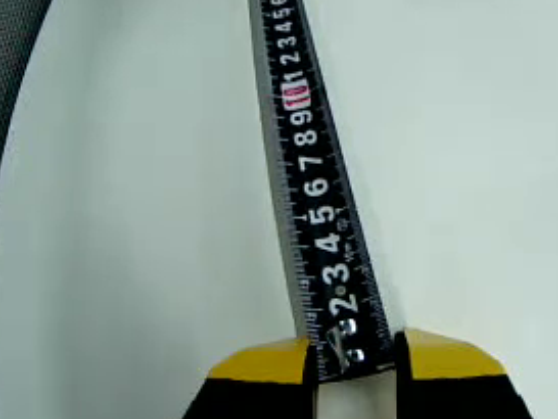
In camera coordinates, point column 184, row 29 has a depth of 20.4 centimeters.
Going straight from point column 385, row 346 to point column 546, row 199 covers 7.9 centimeters.
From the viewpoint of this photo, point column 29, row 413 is 14.0 centimeters away.
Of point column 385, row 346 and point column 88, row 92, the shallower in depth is point column 385, row 346.
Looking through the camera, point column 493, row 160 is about 14.5 centimeters away.
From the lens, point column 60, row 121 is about 19.6 centimeters away.
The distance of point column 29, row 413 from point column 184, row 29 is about 19.3 centimeters.
